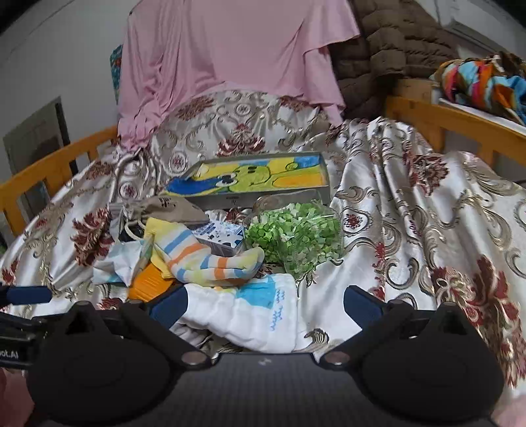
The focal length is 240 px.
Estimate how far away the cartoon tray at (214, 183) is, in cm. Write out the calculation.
True size ≈ 37.6 cm
Edge pixels: (167, 185), (328, 176)
Size in pixels = sqrt((328 - 167)^2 + (185 - 176)^2) = 161 px
Depth = focal length * true size / size in pixels = 240 * 37.6 / 161 = 56.0 cm
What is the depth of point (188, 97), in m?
1.069
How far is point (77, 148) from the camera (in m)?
0.633
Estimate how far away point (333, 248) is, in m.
0.327
